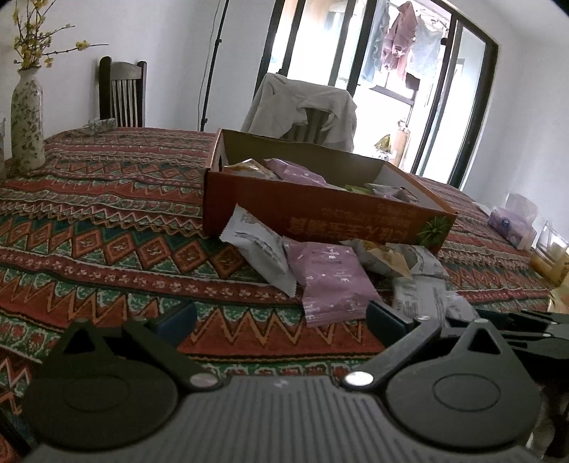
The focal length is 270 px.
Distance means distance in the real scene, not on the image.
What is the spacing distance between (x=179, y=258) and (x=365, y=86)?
8.872ft

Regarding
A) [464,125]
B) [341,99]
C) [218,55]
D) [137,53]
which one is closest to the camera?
[137,53]

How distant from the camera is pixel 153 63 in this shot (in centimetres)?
105.6

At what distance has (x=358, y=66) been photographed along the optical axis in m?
1.786

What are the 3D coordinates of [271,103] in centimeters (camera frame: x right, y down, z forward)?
(-5.3, -63.5, 115.3)

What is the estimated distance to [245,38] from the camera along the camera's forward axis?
4.970ft

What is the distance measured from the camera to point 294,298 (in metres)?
0.218

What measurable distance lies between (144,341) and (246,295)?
0.458 ft

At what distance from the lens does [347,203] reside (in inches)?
10.52

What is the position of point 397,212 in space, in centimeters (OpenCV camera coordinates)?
(13.3, -2.9, 28.6)

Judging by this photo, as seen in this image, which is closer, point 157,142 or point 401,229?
point 401,229

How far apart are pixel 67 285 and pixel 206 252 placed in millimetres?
135

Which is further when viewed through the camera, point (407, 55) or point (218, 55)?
point (407, 55)

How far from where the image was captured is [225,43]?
148.7 cm

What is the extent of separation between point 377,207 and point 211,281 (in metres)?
0.187

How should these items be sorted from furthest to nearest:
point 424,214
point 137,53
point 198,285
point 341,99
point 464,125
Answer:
point 464,125
point 341,99
point 137,53
point 424,214
point 198,285

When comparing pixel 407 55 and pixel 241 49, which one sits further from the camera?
pixel 407 55

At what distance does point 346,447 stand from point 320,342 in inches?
5.97

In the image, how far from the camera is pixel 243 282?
222mm

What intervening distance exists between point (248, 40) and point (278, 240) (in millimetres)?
1943

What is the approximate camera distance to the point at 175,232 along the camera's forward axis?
0.853 feet

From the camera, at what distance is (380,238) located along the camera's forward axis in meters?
0.305

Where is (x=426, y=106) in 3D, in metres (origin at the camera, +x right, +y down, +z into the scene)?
(2.084, -1.886, 3.103)
